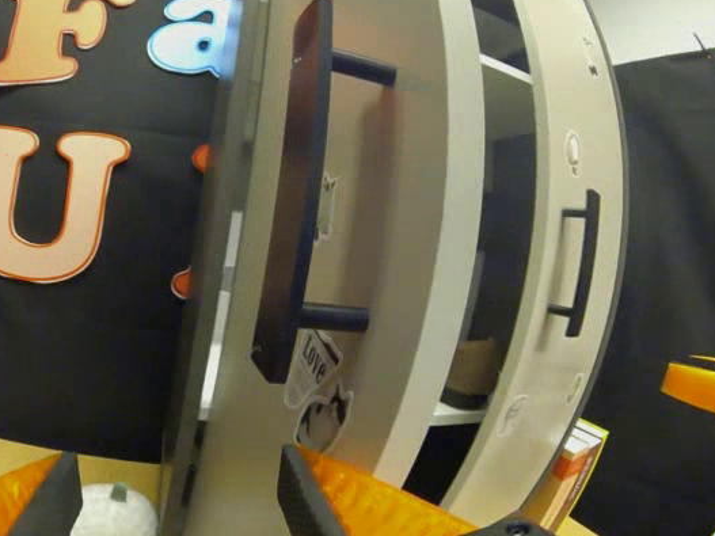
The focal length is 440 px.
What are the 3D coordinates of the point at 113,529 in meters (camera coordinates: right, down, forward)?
(-0.274, 0.400, 0.406)

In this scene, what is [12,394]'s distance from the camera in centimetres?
60.5

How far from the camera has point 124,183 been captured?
2.089ft

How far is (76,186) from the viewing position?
0.60m

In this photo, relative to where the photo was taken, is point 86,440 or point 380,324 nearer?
point 380,324

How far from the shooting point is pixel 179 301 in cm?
71.0

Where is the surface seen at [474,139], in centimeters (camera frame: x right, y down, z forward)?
(4.0, -4.4, 12.9)

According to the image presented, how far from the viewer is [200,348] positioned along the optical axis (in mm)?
334

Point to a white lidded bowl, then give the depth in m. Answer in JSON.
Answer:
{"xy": [110, 531], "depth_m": 0.403}

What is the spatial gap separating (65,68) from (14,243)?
38.1cm

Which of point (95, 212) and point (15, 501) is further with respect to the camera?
point (95, 212)

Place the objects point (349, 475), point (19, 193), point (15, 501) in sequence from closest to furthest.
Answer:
point (15, 501) → point (349, 475) → point (19, 193)

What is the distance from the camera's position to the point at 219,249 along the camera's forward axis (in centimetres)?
32.6

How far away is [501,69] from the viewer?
0.49 meters

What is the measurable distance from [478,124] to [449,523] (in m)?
0.13

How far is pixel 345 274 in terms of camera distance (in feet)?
0.58

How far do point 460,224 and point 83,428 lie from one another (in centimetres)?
86.8

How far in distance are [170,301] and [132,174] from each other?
26.5 cm
